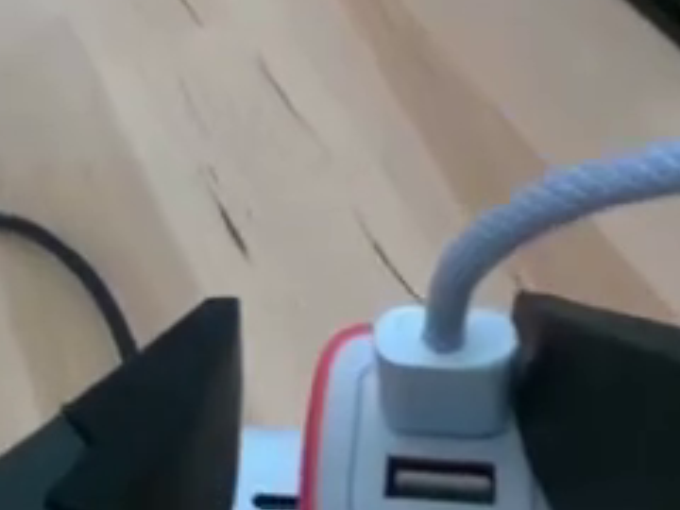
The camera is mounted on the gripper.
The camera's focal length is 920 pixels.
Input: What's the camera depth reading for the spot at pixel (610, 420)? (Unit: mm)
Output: 84
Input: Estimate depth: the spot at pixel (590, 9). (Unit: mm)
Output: 254
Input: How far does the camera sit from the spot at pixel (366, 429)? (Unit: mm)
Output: 106
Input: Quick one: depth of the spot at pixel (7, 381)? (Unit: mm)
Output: 208
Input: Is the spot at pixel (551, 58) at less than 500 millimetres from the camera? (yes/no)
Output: Yes.
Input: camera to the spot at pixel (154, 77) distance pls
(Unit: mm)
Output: 256
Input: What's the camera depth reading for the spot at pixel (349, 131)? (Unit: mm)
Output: 239
